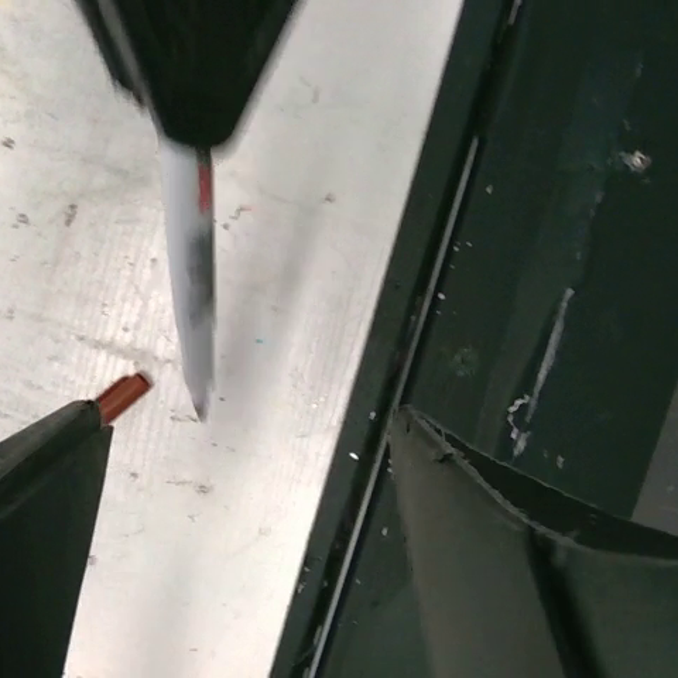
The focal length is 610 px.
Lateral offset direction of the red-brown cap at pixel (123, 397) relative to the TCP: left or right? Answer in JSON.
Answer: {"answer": "left"}
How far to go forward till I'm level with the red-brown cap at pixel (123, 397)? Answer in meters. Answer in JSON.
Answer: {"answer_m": 0.088}
